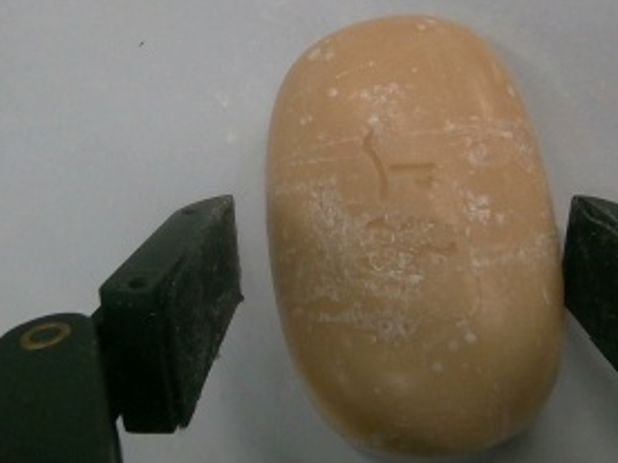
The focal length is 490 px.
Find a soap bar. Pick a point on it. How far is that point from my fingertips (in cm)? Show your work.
Where the fingertips would meet: at (400, 229), depth ≈ 11.2 cm
Soap bar: at (413, 231), depth ≈ 7.5 cm
Forward = object depth - fingertip depth = 7.5 - 11.2 = -3.7 cm
Right of the fingertips ≈ -0.1 cm
Down from the fingertips ≈ -0.2 cm
Distance = √(forward² + right² + down²) = √((-3.7)² + (-0.1)² + (-0.2)²) = 3.7 cm
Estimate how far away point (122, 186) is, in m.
0.13
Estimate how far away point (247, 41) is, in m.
0.13
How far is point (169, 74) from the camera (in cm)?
13.5
